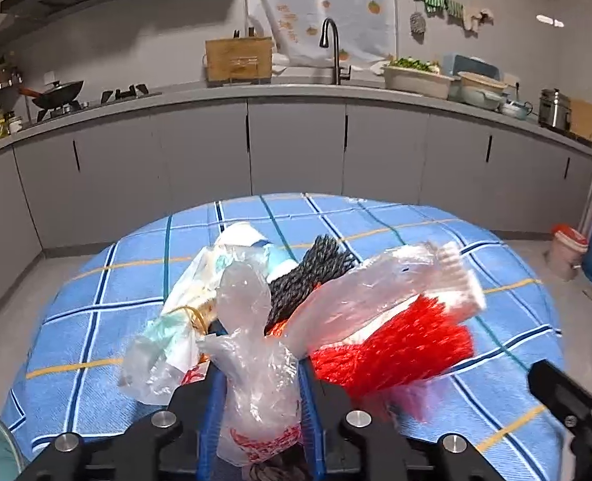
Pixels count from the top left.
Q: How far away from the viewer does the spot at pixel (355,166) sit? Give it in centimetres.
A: about 147.6 centimetres
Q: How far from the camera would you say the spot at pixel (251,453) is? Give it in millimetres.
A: about 105 millimetres
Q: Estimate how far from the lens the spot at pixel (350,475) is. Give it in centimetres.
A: about 6.0 centimetres
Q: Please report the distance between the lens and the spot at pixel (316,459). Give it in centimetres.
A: about 6.4 centimetres
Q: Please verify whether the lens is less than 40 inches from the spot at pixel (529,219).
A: nope
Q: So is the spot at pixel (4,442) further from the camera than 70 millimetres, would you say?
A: yep
